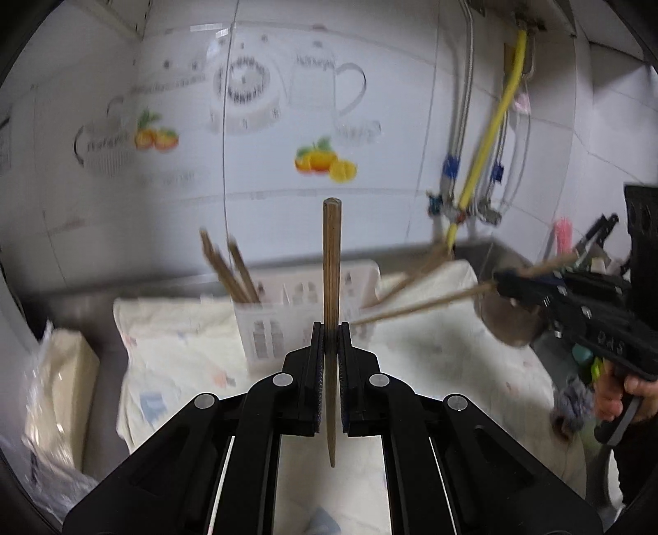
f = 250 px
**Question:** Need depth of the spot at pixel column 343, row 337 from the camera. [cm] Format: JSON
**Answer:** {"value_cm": 10.8}

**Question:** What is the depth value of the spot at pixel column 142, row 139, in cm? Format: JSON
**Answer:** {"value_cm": 22.5}

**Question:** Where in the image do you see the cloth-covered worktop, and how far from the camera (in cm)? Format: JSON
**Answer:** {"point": [431, 354], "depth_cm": 39.7}

